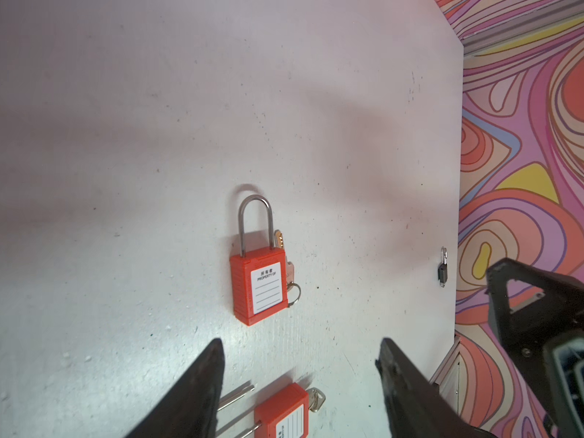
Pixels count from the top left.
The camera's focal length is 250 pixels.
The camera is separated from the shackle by 7.6 inches.
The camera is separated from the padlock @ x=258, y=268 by 7.0 inches.
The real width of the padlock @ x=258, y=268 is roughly 1.6 inches.
